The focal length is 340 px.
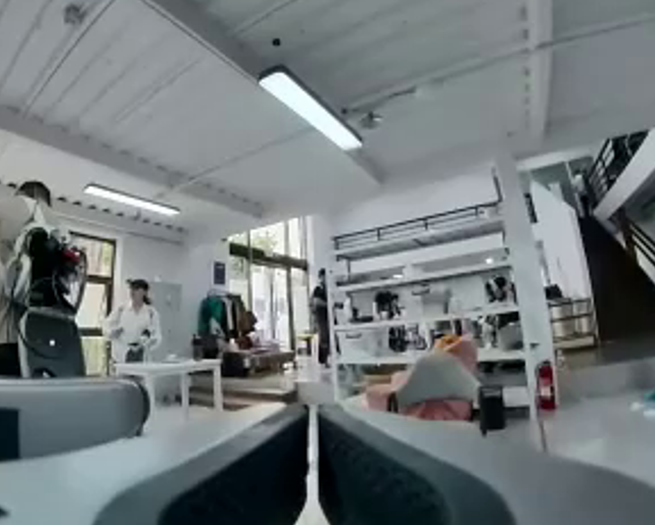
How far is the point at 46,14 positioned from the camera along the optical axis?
142.6 centimetres

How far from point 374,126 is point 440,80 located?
2.096 ft

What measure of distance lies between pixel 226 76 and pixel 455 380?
261.3 centimetres

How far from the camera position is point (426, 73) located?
8.149ft

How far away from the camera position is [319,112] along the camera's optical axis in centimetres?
233.0

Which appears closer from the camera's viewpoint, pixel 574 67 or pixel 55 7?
pixel 55 7

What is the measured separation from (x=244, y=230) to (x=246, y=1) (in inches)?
147.05

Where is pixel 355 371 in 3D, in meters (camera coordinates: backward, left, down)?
(-3.816, -0.326, 1.242)

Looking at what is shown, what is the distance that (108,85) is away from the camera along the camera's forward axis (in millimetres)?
2175

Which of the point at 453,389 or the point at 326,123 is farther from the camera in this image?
the point at 326,123

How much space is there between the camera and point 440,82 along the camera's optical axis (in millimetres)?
2336

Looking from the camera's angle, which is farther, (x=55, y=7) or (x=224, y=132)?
(x=224, y=132)

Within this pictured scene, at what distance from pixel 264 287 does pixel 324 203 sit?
2089 millimetres

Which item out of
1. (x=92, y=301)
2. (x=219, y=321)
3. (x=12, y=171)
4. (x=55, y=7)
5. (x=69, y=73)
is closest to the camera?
(x=55, y=7)

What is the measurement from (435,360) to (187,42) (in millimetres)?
2599

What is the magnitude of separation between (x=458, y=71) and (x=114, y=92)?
278.5cm

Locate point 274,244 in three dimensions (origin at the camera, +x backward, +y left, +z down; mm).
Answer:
(-5958, 940, -316)

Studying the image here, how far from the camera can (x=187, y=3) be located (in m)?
1.60

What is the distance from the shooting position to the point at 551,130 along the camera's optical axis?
128.29 inches

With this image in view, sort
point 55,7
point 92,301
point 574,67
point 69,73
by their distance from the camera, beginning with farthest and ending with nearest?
1. point 92,301
2. point 574,67
3. point 69,73
4. point 55,7

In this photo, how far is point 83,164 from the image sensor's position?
2.95m

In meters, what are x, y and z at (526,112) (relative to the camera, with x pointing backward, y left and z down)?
(-3.070, -2.075, -1.516)

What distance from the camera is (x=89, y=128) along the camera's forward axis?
2651mm
